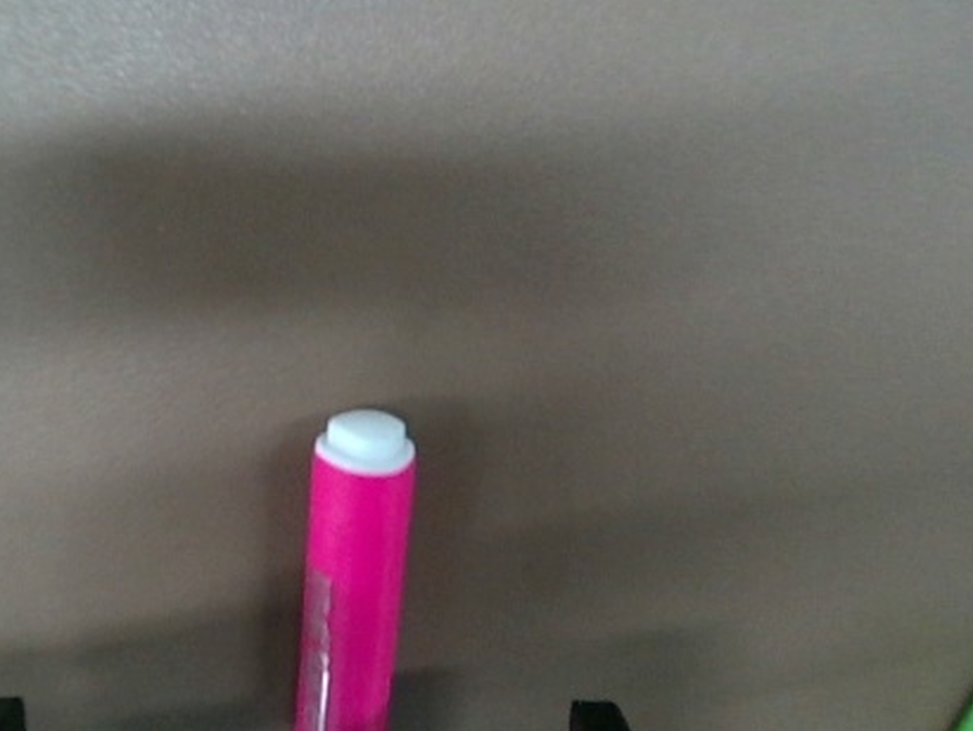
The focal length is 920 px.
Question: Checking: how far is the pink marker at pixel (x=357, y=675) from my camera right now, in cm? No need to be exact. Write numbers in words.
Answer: Fifteen centimetres

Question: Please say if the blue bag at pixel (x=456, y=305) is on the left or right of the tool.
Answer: Not visible

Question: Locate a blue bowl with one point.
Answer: Not in this picture

